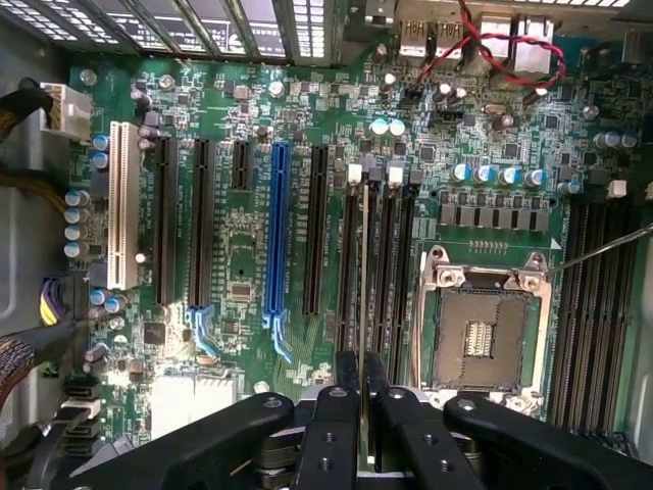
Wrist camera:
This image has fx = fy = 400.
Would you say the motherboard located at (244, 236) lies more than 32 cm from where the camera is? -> nope
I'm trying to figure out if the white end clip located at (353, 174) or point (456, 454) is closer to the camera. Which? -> Point (456, 454), I think.
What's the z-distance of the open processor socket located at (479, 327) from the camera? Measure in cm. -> 22.3 cm from the camera.
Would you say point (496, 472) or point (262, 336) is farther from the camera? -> It's point (262, 336).
